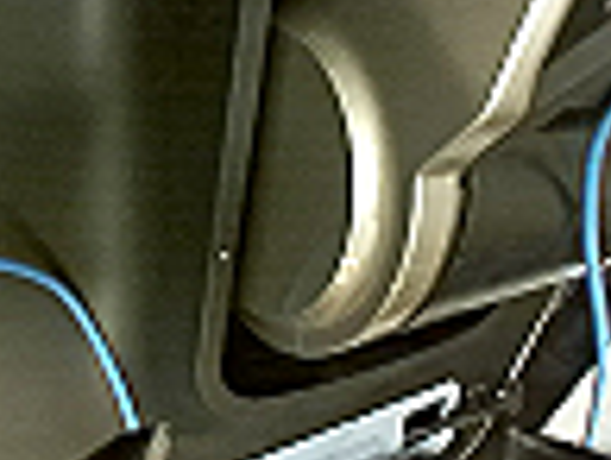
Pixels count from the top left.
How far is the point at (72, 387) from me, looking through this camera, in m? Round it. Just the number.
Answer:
0.22
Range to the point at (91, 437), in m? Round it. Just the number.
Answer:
0.23
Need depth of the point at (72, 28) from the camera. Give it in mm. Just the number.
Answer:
180
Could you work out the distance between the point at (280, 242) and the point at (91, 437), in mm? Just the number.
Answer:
124
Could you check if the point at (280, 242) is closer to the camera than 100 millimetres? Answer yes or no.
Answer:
No
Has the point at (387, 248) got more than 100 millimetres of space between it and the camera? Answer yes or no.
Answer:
Yes
